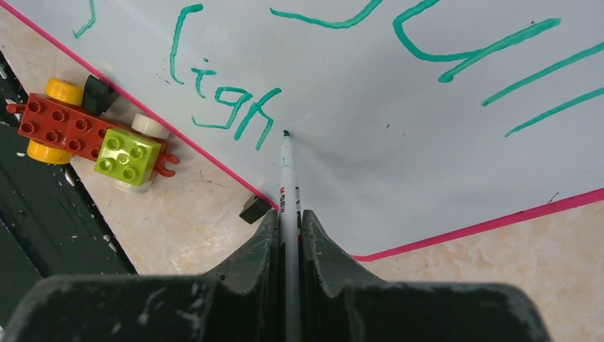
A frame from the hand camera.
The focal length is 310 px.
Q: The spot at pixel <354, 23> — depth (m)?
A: 0.123 m
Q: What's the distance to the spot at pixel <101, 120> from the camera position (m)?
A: 0.225 m
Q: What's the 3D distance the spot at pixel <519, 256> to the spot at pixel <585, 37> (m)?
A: 0.286 m
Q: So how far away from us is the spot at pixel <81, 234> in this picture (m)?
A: 0.262 m
